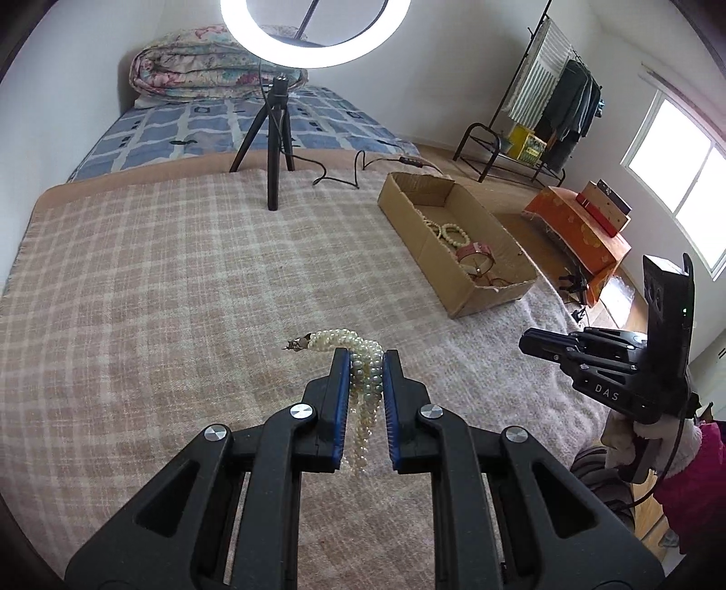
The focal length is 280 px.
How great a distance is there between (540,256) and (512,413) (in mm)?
1377

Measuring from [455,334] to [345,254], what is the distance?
17.6cm

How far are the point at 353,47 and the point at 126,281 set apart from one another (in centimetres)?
42.4

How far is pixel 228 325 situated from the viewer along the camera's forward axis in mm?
253

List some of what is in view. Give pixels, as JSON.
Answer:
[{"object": "twisted pearl necklace", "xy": [363, 381]}]

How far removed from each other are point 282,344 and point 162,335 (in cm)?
12.5

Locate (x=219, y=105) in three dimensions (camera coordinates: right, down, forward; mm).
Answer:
(-501, -626, 722)

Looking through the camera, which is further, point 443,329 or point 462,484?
point 443,329

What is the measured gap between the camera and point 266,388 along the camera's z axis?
0.744ft

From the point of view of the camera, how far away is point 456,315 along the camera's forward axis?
13.58 inches

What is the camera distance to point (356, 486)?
19.2 cm

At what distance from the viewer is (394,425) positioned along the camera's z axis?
0.241 feet

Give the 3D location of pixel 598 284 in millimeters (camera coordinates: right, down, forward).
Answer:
(1389, -12, 1230)

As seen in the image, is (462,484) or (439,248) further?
(439,248)

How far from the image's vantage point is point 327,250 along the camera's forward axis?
0.365 metres

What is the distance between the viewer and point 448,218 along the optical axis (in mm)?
512

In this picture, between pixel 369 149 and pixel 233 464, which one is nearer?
pixel 233 464

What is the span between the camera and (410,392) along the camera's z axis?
8.9 cm
